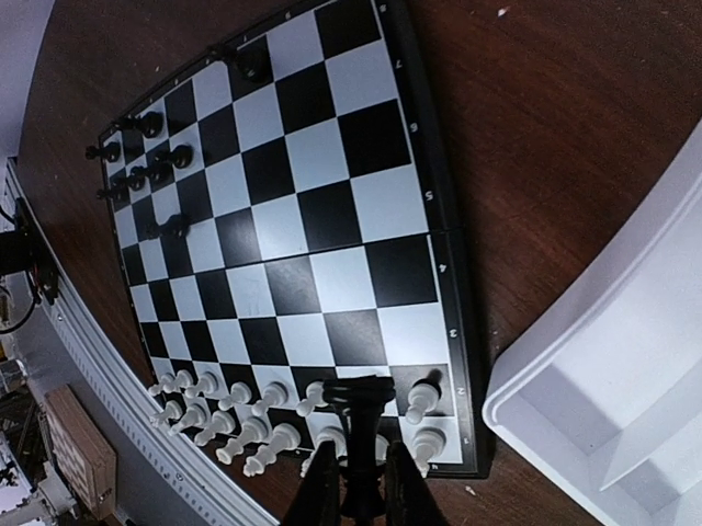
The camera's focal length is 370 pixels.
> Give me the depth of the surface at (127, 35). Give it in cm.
25.4 centimetres.
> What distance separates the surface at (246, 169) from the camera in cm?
20.0 centimetres.
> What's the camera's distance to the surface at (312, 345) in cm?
20.4 centimetres.
